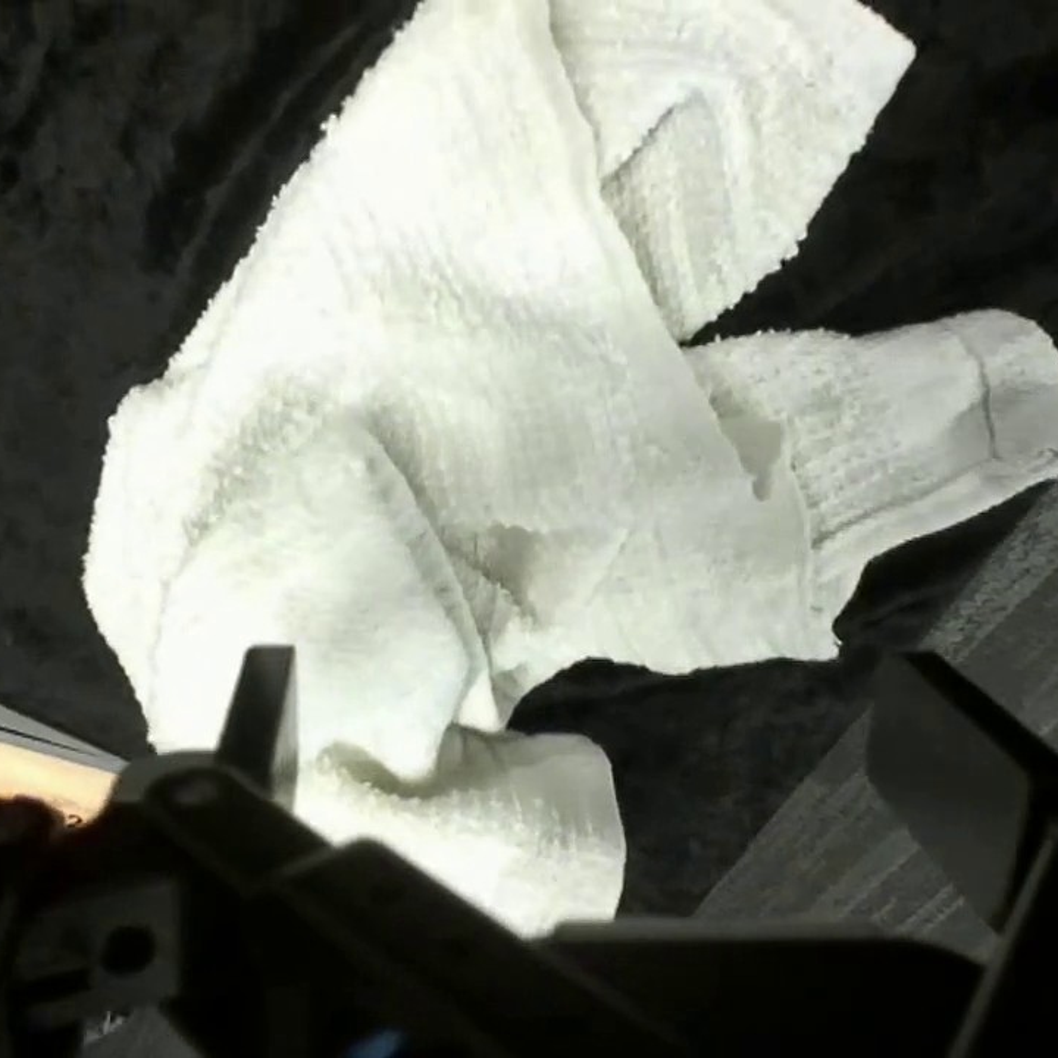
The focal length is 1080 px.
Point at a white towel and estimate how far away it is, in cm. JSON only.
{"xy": [488, 288], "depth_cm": 21.9}
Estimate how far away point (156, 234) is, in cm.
25.8
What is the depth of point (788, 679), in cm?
29.3
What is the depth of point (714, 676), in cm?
29.6
